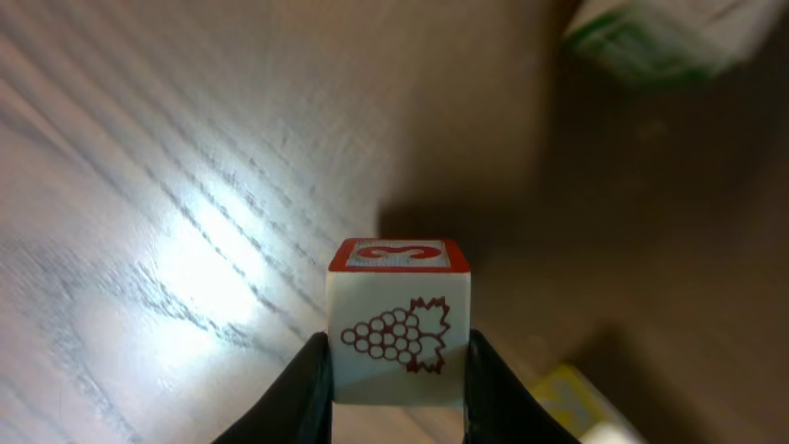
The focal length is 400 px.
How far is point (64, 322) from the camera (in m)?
0.118
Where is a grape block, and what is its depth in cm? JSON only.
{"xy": [397, 313], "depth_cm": 8.4}
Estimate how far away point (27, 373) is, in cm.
12.2
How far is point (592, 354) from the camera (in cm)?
12.1
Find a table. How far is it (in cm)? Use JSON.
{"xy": [185, 185], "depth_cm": 11.0}
